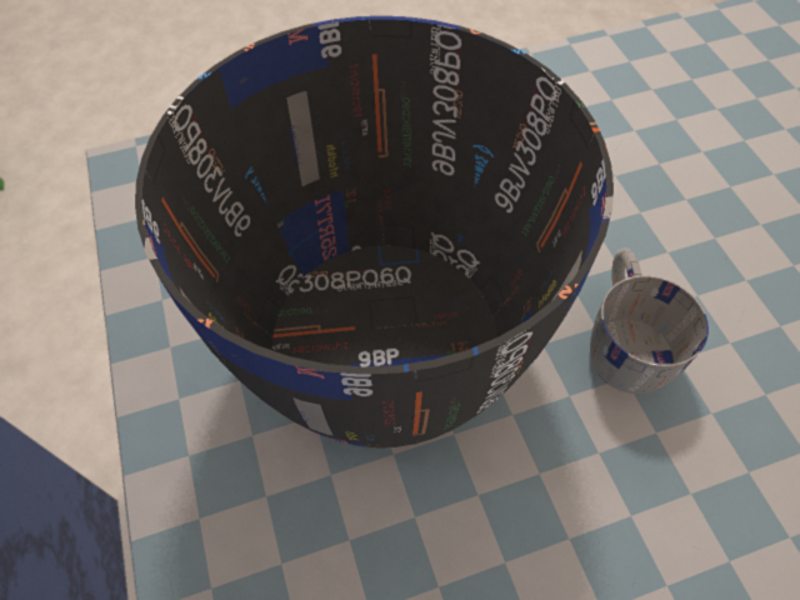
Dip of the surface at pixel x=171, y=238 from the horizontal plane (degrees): 86
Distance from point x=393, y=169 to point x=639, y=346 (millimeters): 232
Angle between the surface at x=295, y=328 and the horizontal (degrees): 0
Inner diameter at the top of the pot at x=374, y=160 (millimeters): 240
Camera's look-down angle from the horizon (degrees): 58
